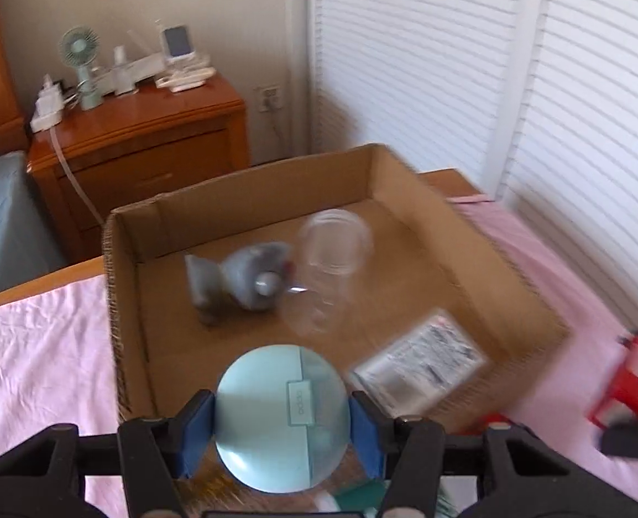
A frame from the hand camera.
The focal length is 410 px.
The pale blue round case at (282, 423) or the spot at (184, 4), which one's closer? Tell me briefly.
The closer one is the pale blue round case at (282, 423).

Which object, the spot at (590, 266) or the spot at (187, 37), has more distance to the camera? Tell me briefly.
The spot at (187, 37) is farther.

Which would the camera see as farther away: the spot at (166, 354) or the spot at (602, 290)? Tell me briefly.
I think the spot at (602, 290).

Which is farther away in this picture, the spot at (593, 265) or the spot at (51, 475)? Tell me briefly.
The spot at (593, 265) is further away.

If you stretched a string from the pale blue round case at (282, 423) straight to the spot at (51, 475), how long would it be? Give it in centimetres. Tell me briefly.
It comes to 7.9 cm.

